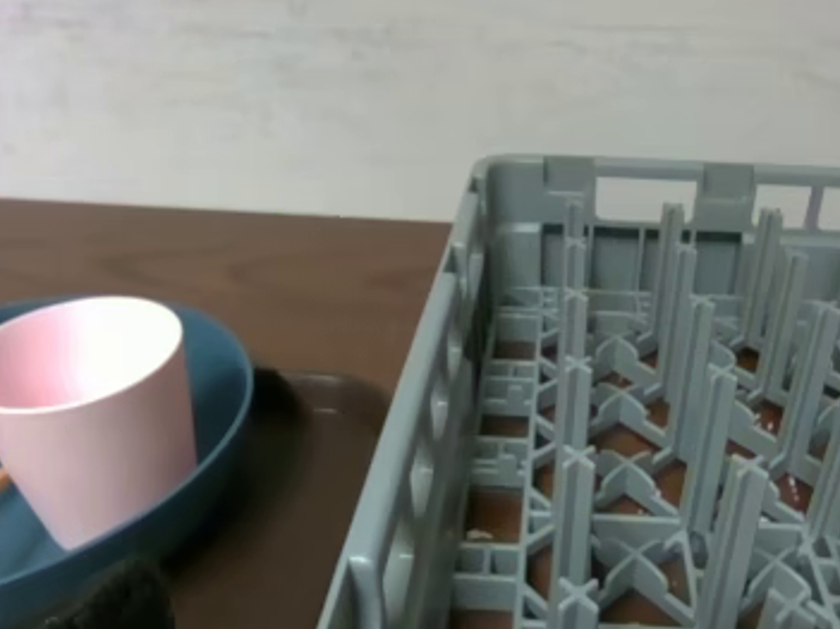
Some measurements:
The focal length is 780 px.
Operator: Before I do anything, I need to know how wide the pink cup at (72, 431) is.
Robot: 2.8 inches
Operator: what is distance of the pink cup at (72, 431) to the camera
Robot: 10.2 inches
